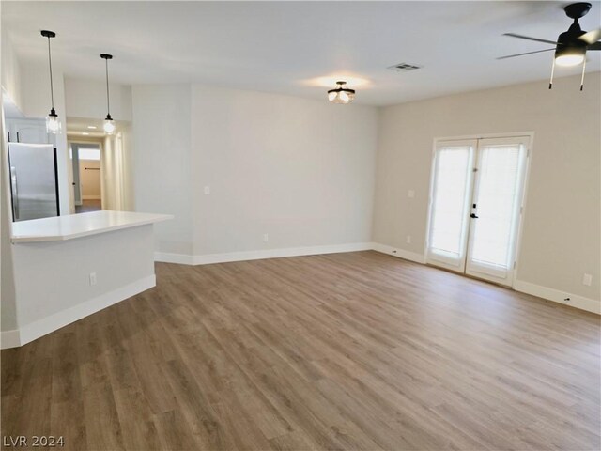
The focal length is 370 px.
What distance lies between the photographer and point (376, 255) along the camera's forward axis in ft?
23.6

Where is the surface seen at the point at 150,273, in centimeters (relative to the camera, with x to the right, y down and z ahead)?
(-196, 63, 478)

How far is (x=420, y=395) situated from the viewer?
8.55ft

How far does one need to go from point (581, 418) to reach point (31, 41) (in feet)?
19.2

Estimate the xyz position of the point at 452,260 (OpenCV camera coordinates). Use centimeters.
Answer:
(251, 58, 604)

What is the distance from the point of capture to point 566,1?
259 centimetres

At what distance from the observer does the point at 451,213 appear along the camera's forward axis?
607 centimetres

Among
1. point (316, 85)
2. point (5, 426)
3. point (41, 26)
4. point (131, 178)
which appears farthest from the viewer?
point (131, 178)

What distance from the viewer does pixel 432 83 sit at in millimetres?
5121

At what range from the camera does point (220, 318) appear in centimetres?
385

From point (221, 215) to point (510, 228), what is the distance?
4.40m

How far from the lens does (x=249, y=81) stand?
5.33m

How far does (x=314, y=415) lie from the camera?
2.35m

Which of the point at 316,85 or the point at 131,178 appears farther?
the point at 131,178

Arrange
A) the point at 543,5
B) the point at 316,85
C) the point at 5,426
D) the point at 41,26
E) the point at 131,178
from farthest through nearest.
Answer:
the point at 131,178 > the point at 316,85 > the point at 41,26 > the point at 543,5 > the point at 5,426

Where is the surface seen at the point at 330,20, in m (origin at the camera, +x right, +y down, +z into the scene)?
(0.25, -1.72, 3.06)

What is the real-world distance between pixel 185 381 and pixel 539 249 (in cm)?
466

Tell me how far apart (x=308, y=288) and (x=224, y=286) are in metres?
1.13

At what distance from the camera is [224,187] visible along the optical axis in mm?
6070

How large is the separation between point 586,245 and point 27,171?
7.28m

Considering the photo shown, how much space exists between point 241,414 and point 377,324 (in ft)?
6.25

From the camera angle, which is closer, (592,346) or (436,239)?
(592,346)

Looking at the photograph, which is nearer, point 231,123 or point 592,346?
point 592,346
